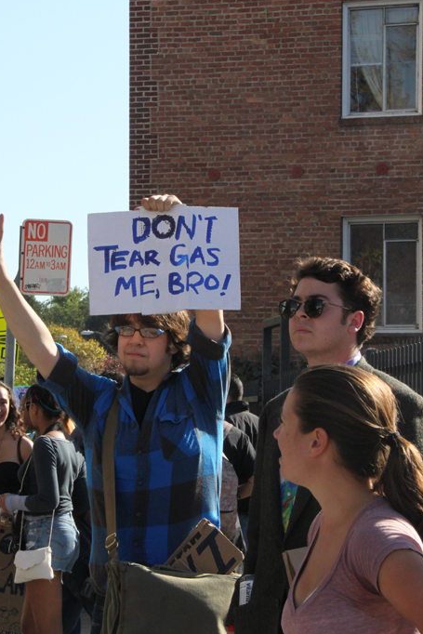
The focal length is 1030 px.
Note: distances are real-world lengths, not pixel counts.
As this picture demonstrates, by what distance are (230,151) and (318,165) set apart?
1445 millimetres

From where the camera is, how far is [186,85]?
16855mm

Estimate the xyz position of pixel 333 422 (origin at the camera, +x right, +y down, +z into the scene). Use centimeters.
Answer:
(28, 24, 237)

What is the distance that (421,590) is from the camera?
2044 millimetres

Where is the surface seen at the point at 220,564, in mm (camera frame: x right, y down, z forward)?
(30, 811, 3390)

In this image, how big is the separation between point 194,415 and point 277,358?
13.2 m

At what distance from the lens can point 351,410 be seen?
7.76 ft

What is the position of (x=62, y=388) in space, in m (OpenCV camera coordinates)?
(-0.51, 0.24, 3.53)

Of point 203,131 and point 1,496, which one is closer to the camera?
point 1,496

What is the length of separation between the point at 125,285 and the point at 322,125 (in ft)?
44.1

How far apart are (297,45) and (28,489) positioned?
1213cm

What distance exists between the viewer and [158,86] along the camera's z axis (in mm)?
16903

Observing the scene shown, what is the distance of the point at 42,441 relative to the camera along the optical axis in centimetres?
563

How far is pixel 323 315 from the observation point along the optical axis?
3.29 m

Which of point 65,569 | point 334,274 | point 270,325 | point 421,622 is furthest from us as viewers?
point 270,325

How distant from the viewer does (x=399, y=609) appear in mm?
2073

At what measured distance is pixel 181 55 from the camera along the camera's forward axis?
1686cm

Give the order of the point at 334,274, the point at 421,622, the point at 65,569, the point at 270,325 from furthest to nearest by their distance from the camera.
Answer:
the point at 270,325, the point at 65,569, the point at 334,274, the point at 421,622

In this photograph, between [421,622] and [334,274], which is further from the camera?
[334,274]

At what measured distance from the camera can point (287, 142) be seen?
16621 mm

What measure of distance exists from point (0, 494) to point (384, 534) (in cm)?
466

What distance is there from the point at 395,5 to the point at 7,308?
14497 millimetres

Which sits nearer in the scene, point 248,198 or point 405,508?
point 405,508
